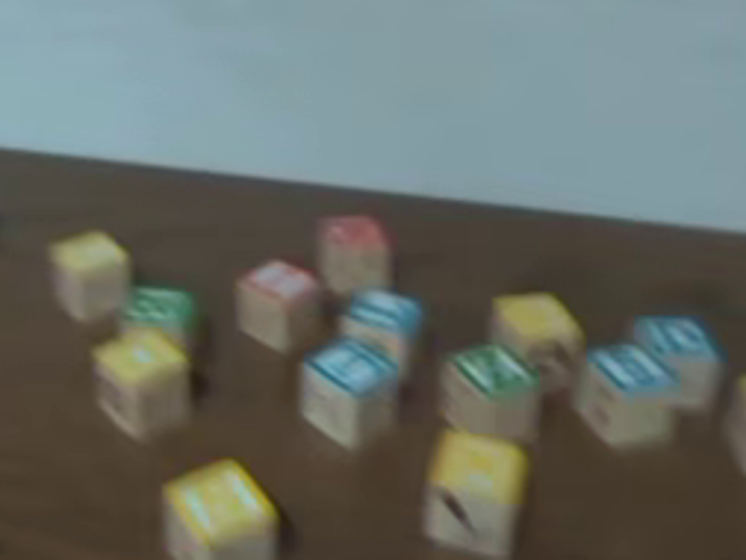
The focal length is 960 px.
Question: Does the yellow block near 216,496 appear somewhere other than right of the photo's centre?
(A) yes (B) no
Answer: A

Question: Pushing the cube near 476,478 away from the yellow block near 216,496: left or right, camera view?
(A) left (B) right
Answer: B

